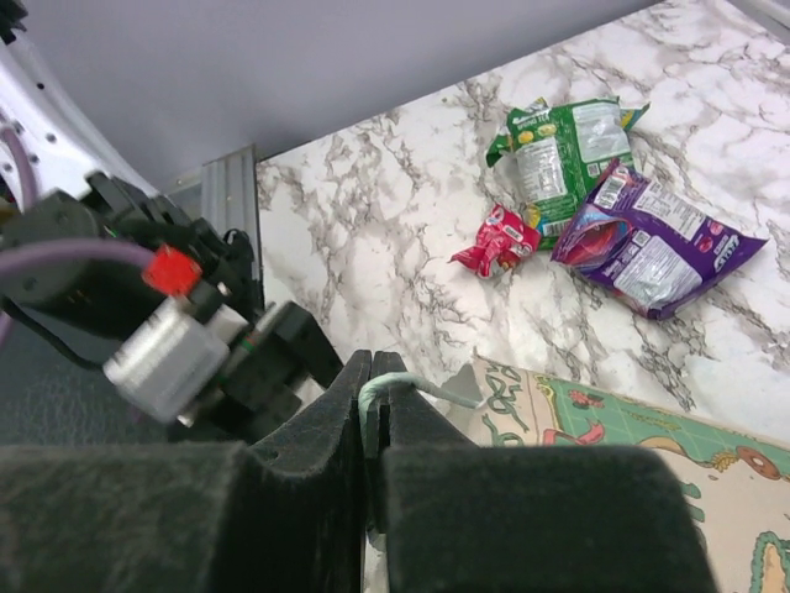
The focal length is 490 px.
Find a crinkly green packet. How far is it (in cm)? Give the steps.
Location: (563, 145)
Edges: (524, 109), (596, 178)
Apparent size = √((596 − 524)² + (178 − 109)²) = 100 px
Real size ≈ 10.7 cm
Distance from the camera = focal length × real size ÷ apparent size = 490 × 10.7 ÷ 100 = 52.4 cm
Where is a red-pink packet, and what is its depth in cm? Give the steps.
Location: (506, 240)
Edges: (477, 232), (516, 265)
Apparent size = √((516 − 477)² + (265 − 232)²) = 51 px
Real size ≈ 5.5 cm
Distance from the camera = focal length × real size ÷ apparent size = 490 × 5.5 ÷ 51 = 52.8 cm
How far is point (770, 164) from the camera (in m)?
0.499
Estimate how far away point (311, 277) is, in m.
0.602
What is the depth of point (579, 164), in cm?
49.4
